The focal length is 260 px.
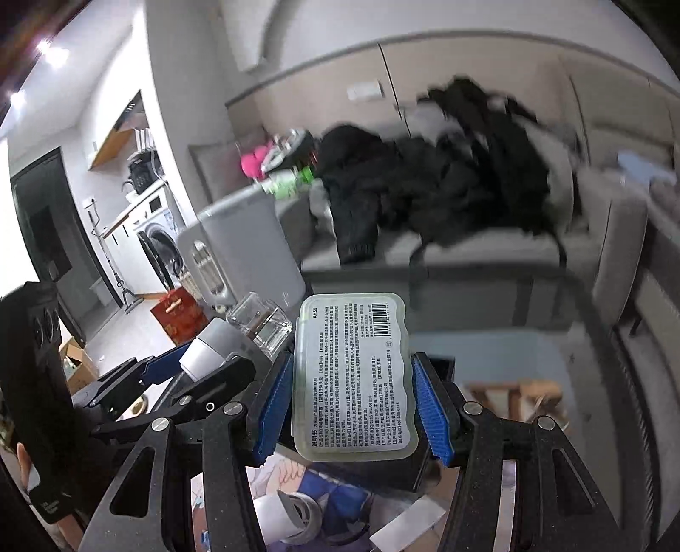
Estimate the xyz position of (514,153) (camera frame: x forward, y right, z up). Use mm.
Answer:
(528, 443, 381)

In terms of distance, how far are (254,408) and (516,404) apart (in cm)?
26.2

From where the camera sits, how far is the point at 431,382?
0.309ft

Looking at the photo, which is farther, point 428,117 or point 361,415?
point 428,117

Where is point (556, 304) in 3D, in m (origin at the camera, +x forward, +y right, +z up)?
(0.314, 0.319, -0.017)

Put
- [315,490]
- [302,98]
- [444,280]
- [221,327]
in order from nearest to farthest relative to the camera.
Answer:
[221,327] → [315,490] → [444,280] → [302,98]

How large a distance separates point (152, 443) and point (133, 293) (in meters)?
3.18

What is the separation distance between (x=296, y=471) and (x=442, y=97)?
3.832 ft

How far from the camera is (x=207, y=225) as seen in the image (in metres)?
0.38

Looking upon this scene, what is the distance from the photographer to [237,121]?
129.3 centimetres

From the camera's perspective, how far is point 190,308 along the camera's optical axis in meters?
1.26

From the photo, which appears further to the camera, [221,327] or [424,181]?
[424,181]

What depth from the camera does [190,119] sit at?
3.318ft

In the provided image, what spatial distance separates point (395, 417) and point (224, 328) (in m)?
0.12

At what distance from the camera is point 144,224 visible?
49.39 inches

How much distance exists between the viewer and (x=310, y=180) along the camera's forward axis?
1.06m

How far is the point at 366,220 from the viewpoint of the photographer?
77.2 centimetres

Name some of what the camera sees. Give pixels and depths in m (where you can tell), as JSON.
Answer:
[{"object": "printed label", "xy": [354, 377], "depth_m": 0.106}, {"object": "black box", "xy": [383, 466]}]
